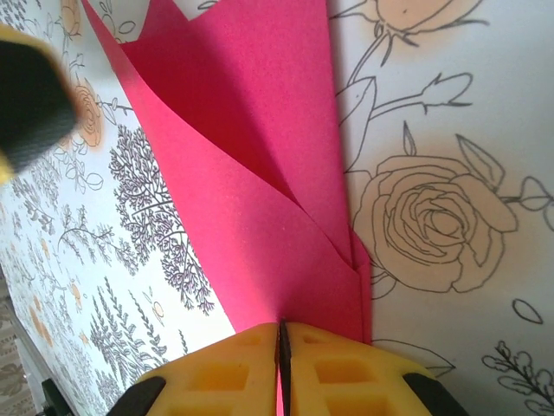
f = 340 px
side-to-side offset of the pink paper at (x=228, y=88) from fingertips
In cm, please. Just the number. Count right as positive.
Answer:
-1.4
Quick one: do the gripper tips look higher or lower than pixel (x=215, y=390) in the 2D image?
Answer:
higher
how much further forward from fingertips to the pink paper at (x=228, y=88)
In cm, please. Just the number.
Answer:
1.7
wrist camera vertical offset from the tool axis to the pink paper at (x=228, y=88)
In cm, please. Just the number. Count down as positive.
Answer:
-6.3
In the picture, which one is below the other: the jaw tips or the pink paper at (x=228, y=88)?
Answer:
the jaw tips
